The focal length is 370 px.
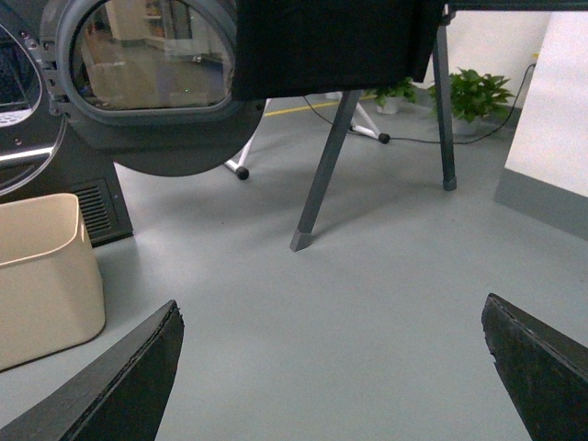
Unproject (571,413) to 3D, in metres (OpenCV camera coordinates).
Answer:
(0.055, 0.038, 0.072)

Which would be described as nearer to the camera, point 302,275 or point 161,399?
point 161,399

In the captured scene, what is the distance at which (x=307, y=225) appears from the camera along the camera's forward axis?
1.00 metres

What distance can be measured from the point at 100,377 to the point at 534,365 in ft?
0.30

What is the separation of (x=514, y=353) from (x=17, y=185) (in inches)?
41.76

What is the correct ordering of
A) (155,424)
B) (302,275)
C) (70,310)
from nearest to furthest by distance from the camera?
1. (155,424)
2. (70,310)
3. (302,275)

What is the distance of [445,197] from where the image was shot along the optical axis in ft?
4.20

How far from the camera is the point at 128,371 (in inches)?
2.87

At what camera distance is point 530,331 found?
0.268ft

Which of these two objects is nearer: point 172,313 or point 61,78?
point 172,313

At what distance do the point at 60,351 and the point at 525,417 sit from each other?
86.8cm

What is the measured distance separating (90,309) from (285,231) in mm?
555

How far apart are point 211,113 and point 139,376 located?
0.77 m

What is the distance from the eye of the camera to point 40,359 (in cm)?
72.5

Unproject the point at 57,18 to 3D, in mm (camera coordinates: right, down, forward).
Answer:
(-447, -390, 684)

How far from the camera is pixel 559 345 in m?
0.08

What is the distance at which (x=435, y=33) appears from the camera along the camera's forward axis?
2.688ft

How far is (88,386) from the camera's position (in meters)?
0.07

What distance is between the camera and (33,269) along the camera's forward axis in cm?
62.2

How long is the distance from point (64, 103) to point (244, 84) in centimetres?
38.5

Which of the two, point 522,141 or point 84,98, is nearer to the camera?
point 84,98

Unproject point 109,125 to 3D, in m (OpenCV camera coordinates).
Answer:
(-0.398, -0.216, 0.784)

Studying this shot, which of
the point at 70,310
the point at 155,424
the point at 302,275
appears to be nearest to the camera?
the point at 155,424
